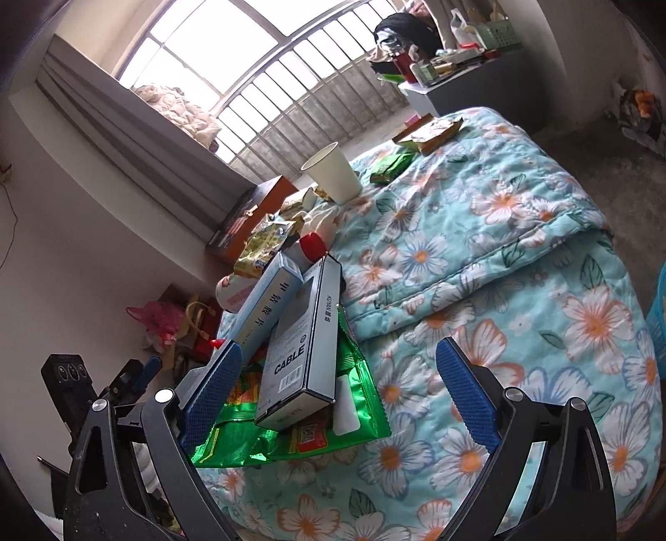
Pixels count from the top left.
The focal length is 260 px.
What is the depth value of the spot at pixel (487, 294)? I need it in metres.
roughly 0.186 metres
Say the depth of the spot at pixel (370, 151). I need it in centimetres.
roughly 45.8 centimetres
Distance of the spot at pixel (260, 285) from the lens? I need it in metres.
roughly 0.283 metres
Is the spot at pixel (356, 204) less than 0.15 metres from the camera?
no
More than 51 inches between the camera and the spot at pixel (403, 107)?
yes
